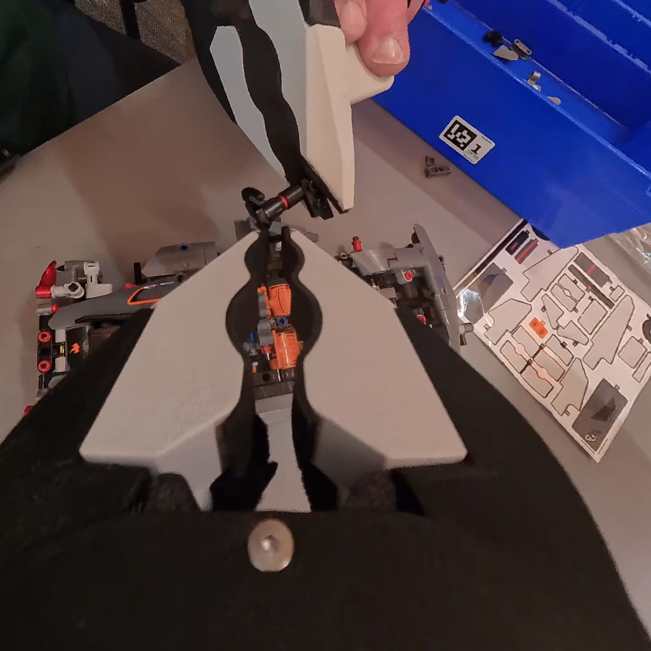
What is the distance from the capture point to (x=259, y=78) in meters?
0.158

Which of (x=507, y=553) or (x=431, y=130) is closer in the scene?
(x=507, y=553)

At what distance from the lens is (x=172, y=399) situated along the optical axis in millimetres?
72

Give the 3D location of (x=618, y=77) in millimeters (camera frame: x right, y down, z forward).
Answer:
(286, -250, 404)

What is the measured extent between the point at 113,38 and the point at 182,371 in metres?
0.501

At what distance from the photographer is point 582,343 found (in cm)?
36.4

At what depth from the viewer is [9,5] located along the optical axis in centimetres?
22.0

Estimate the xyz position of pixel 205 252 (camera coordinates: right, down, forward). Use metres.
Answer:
(-0.078, -0.047, 0.239)

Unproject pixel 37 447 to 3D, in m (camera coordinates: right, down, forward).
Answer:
(-0.047, 0.019, 0.062)

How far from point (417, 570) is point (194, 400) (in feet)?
0.137

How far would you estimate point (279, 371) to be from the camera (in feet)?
0.859

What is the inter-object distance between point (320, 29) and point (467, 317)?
257mm

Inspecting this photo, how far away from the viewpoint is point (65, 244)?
0.841 feet

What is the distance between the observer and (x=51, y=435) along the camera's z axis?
0.064 m

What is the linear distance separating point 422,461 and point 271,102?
152 millimetres

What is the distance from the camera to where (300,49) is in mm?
129

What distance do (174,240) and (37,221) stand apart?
0.097m

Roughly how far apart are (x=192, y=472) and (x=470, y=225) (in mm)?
345

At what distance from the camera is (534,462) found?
2.83 inches
